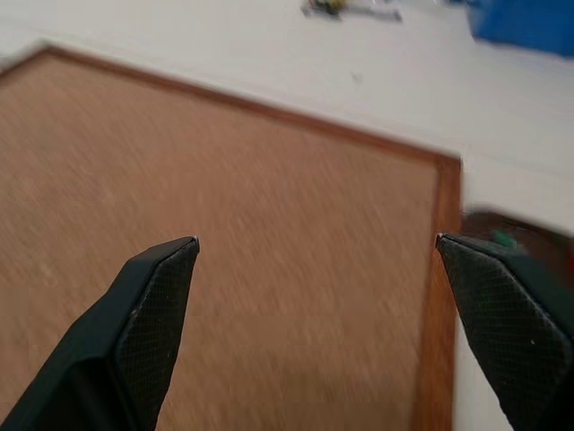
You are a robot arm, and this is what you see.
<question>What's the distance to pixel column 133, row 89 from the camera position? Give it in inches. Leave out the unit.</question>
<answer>12.3</answer>
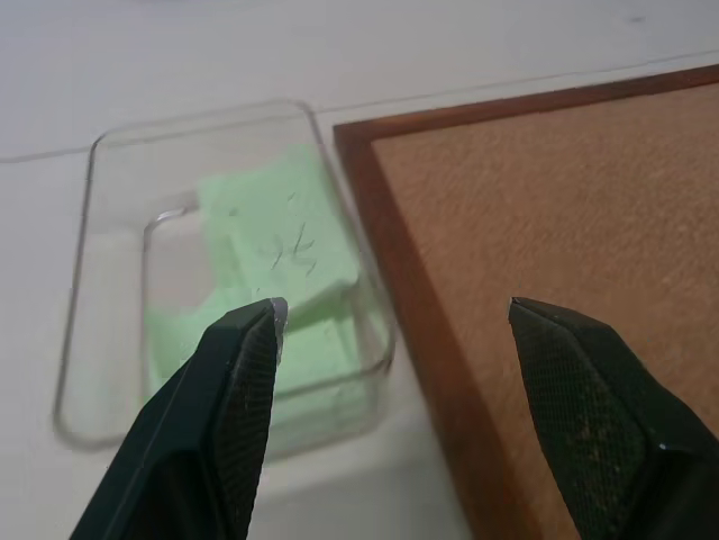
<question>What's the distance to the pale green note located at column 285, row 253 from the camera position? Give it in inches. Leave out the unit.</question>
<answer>8.2</answer>
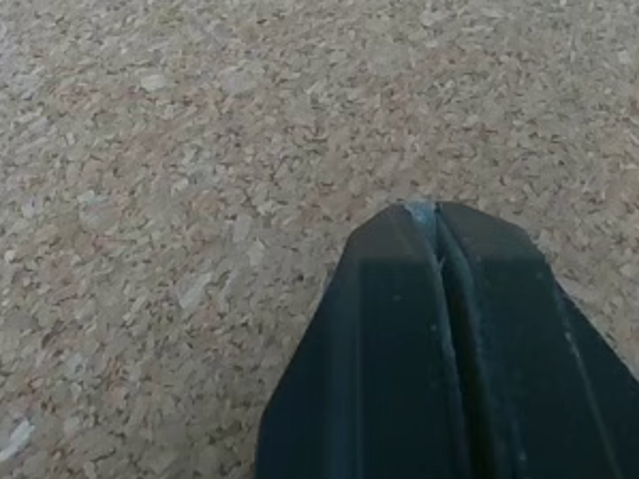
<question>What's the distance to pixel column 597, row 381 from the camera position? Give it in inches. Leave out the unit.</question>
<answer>2.7</answer>
